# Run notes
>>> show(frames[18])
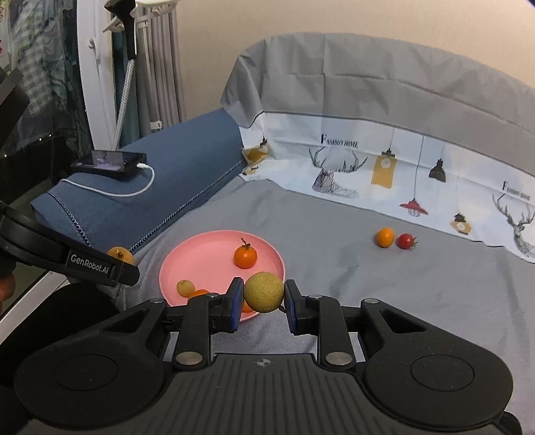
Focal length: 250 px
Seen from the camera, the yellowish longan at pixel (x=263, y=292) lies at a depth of 0.13 m.
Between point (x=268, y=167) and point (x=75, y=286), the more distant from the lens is point (x=268, y=167).
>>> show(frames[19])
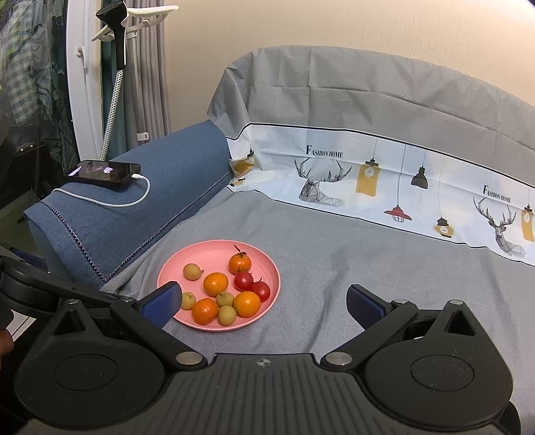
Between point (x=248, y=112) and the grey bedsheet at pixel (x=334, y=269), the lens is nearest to the grey bedsheet at pixel (x=334, y=269).
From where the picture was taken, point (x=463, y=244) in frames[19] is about 0.50 m away.
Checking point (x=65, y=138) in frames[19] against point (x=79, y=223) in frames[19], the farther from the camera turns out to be point (x=65, y=138) in frames[19].
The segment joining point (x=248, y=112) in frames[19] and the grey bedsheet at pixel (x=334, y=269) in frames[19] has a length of 0.54 m.
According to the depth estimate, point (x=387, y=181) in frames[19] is 0.69 m from the camera.
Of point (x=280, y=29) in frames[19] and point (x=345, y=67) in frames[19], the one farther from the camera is point (x=280, y=29) in frames[19].
